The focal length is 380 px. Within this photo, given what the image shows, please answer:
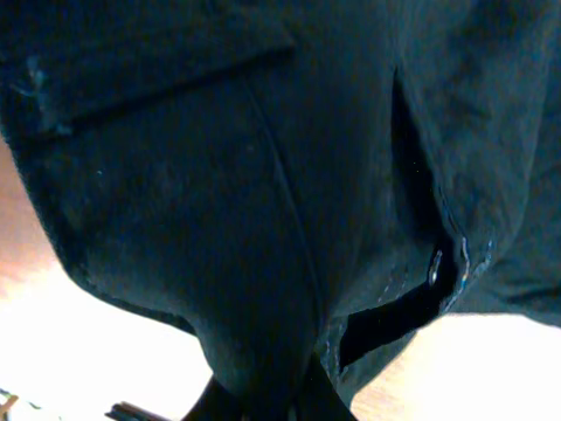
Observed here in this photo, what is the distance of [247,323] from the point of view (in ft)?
0.255

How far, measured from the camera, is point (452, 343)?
0.328 metres

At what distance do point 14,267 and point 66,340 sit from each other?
114 millimetres

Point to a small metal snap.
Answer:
(434, 271)

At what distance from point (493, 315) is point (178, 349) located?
0.316 metres

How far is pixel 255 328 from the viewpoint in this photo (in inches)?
3.07

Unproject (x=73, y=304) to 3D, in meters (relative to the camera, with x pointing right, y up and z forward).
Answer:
(-0.252, -0.114, 0.453)

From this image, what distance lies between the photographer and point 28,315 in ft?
1.577

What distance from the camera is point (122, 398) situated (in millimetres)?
459

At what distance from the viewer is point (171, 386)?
43.2cm

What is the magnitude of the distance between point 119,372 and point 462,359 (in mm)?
379

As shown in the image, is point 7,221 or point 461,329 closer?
point 461,329

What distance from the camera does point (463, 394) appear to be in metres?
0.334

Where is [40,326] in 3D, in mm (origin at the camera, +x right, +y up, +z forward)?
(-309, -149, 478)

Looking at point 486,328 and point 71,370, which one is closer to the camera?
point 486,328

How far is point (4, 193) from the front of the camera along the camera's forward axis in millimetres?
451

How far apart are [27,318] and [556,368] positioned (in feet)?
1.902
